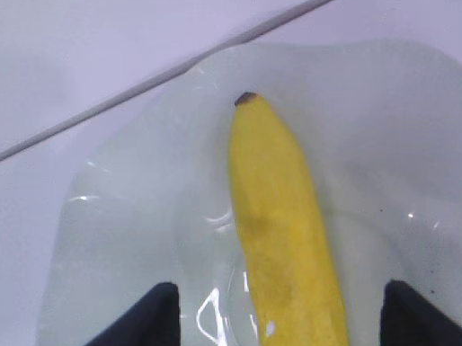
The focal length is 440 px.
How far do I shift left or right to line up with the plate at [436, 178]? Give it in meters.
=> right by 0.068
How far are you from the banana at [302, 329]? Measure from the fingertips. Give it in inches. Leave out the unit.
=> 2.3
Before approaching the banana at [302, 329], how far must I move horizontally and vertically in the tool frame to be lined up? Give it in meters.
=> right by 0.010 / down by 0.039
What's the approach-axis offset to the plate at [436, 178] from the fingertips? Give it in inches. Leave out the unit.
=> 3.2
